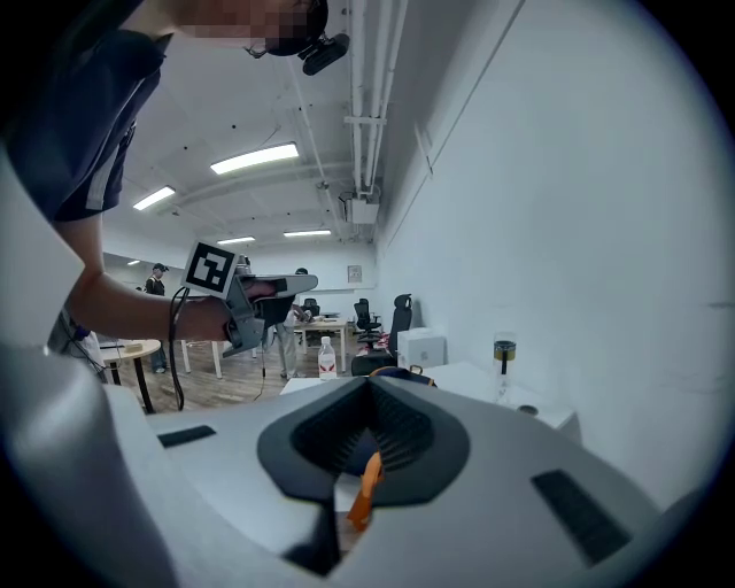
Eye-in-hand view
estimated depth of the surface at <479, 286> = 78cm.
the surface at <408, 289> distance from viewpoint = 205cm.
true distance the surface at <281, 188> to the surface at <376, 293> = 349cm.
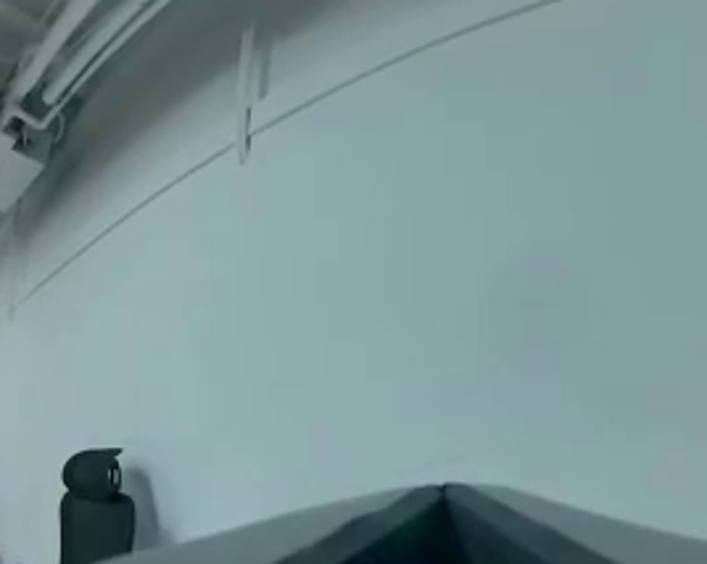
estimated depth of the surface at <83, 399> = 164cm.
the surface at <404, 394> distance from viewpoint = 83cm.
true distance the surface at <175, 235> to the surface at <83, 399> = 91cm.
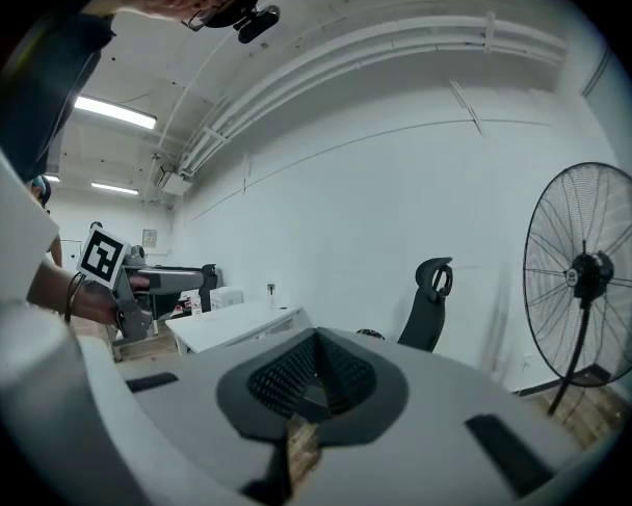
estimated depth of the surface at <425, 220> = 89cm.
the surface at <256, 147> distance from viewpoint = 177cm.
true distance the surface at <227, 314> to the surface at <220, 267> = 123cm.
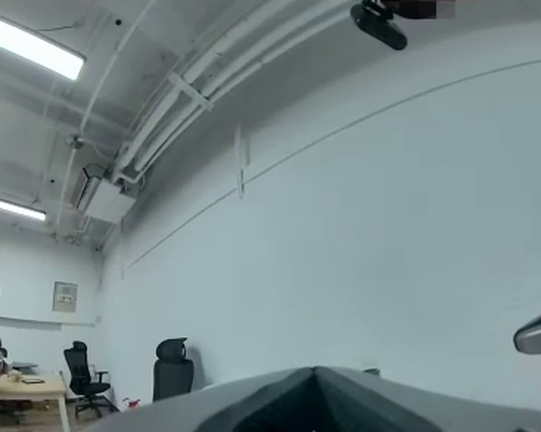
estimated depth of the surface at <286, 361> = 93cm.
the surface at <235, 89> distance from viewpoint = 230cm.
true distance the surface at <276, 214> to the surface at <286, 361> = 80cm.
